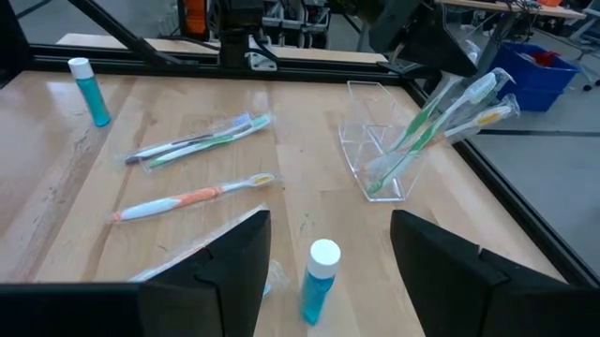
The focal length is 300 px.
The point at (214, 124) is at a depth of 471 mm.
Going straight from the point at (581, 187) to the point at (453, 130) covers 2284 mm.
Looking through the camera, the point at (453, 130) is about 316 mm away.
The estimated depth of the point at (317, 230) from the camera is 345 mm.
